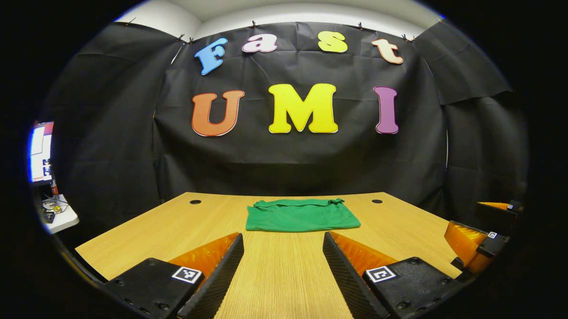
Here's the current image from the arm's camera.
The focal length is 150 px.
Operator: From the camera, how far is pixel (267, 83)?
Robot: 0.743 metres
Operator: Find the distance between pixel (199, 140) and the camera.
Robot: 0.726 metres
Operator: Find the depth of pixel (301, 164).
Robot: 0.739 metres
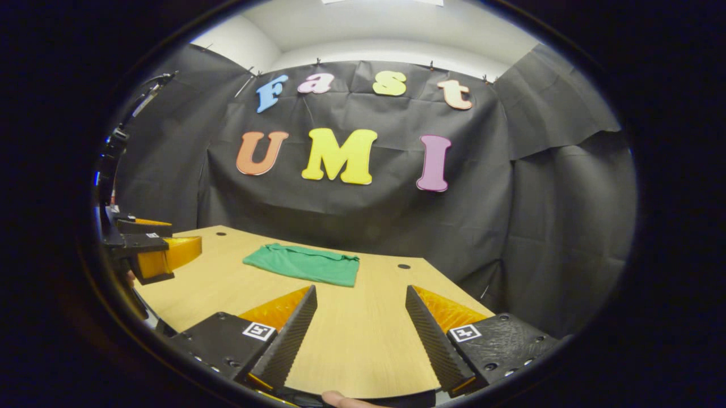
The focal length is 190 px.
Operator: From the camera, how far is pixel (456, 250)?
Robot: 0.794 metres
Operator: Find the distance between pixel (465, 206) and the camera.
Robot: 0.793 metres
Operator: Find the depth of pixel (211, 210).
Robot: 0.834 metres
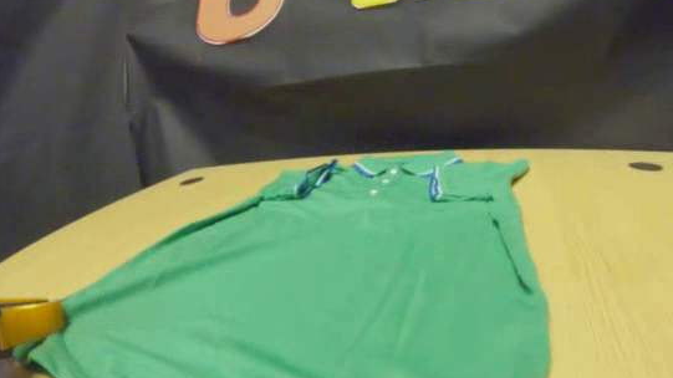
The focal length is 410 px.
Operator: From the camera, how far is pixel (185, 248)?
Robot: 0.429 metres
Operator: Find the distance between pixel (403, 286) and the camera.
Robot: 0.275 metres
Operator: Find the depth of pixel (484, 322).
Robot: 0.211 metres
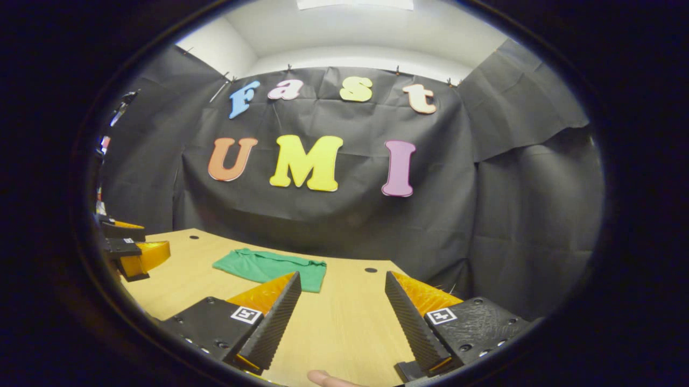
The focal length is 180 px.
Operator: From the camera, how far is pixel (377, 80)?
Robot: 0.891 metres
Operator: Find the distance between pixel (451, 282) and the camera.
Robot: 0.710 metres
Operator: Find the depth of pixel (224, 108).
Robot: 0.853 metres
